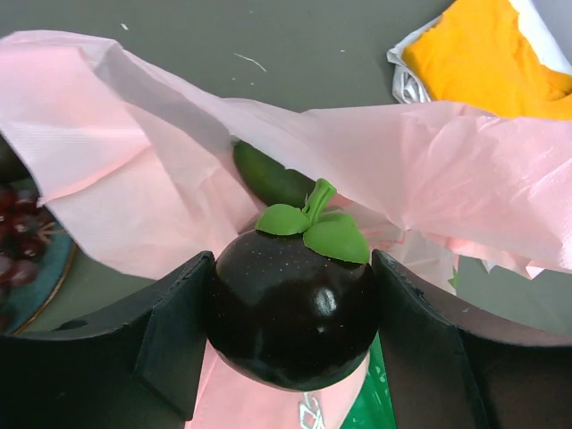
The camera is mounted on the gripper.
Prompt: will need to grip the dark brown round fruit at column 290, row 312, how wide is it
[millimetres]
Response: 59

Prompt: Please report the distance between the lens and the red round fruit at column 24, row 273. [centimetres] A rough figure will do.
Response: 26

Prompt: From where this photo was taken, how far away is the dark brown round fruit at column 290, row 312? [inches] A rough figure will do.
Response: 4

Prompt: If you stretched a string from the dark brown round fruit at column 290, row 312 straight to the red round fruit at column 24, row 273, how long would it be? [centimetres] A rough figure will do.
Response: 25

